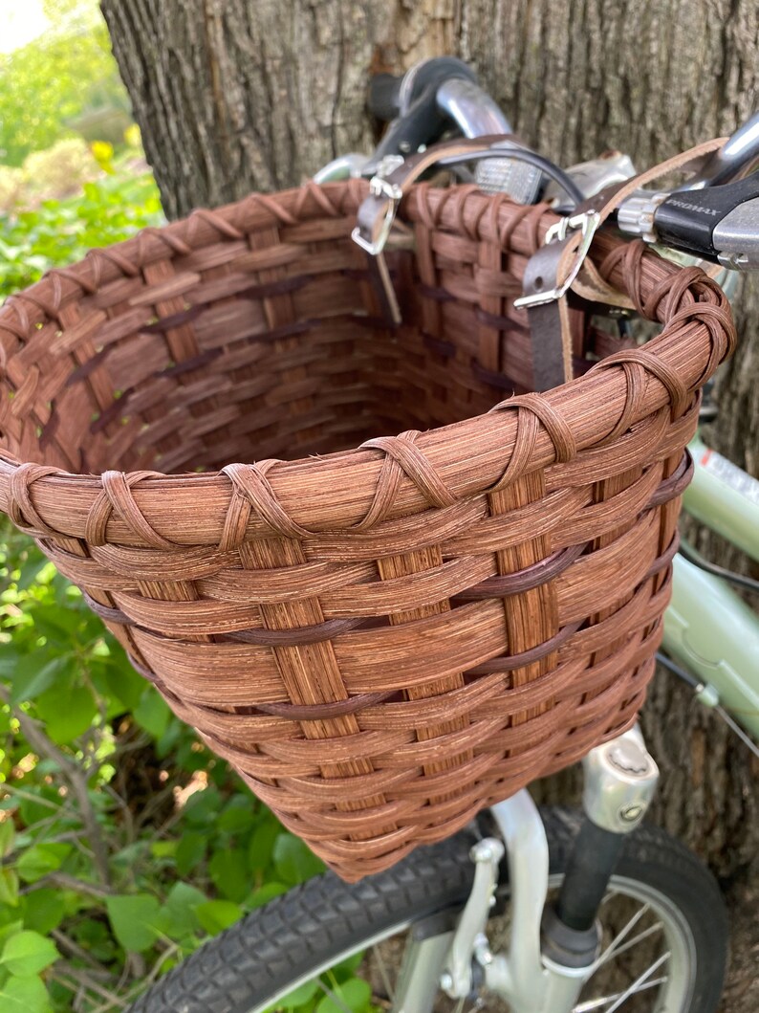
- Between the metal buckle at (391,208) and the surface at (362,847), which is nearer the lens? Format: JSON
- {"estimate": "surface at (362,847)"}
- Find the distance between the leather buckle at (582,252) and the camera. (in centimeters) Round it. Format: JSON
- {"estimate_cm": 41}
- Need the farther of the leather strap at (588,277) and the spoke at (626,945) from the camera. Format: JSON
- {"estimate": "spoke"}
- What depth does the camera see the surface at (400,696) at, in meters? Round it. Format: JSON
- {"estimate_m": 0.37}
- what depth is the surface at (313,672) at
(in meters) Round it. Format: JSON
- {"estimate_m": 0.35}
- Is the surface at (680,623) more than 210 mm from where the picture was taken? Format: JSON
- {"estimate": true}
